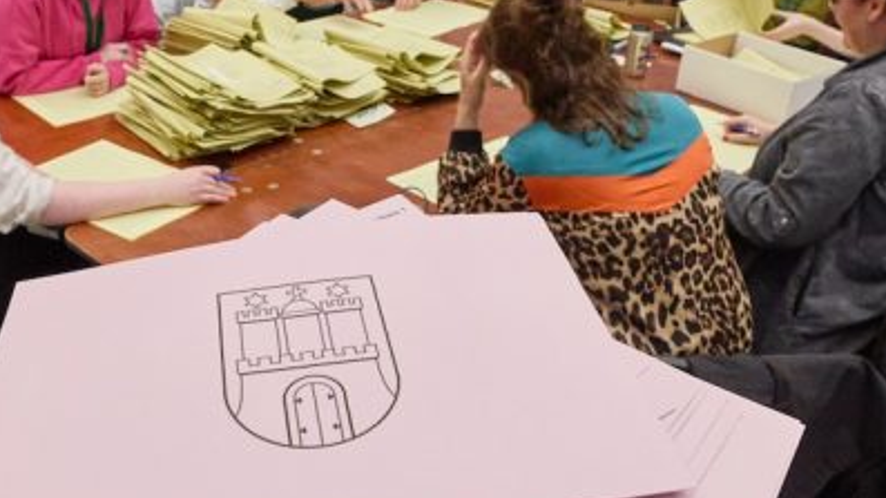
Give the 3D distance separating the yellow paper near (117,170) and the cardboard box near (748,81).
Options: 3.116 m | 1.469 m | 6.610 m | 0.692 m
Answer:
1.469 m
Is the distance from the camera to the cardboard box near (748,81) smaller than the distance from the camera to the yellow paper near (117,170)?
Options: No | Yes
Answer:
No
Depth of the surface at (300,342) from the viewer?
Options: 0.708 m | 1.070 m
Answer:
1.070 m
